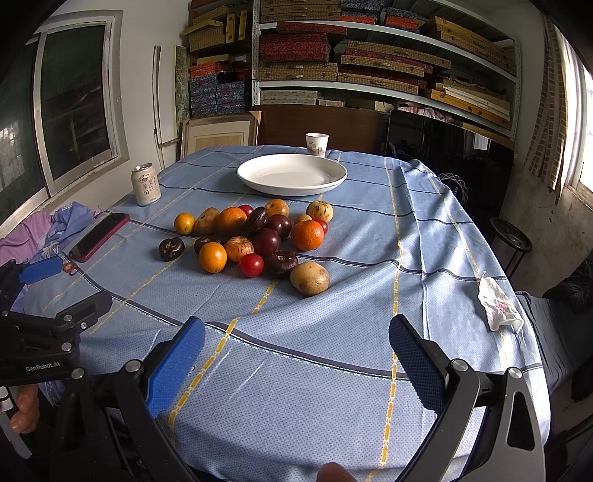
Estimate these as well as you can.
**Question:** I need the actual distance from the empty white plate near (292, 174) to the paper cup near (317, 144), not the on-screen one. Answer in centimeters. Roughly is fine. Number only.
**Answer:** 17

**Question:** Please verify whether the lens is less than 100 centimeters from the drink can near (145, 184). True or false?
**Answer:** True.

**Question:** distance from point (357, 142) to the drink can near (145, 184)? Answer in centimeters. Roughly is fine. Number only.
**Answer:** 132

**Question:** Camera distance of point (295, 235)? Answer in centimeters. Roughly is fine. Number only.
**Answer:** 32

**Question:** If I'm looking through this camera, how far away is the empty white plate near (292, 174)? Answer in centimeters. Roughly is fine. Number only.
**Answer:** 57

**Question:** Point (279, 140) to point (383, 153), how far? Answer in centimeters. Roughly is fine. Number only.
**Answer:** 71

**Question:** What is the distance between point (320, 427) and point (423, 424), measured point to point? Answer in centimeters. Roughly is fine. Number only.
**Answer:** 9

